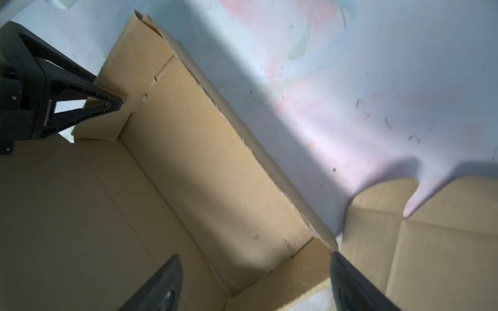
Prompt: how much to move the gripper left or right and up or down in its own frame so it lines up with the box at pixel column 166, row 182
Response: 0.118 m to the left; 0.045 m down

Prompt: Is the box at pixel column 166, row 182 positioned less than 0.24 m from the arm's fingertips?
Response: Yes

